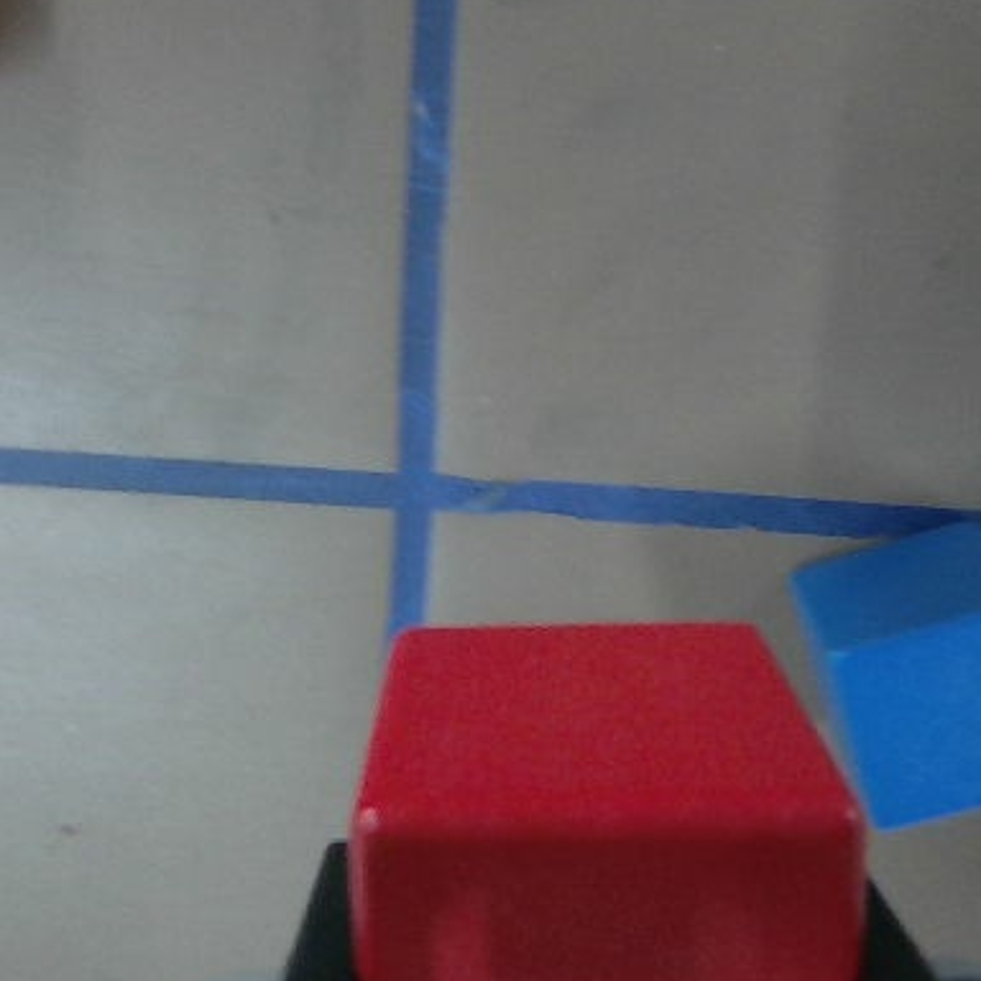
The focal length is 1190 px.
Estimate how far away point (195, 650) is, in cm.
32.1
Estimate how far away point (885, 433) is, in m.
0.297
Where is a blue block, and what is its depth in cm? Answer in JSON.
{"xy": [936, 642], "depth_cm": 25.9}
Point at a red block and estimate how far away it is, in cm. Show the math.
Location: (606, 851)
Opposite edges: (351, 857), (862, 857)
Span in the image = 862 - 351 = 511 px
True span ≈ 4.9 cm
Depth = focal length · true span / span in the image = 1190 · 4.9 / 511 = 11.4 cm
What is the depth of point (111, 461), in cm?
30.6
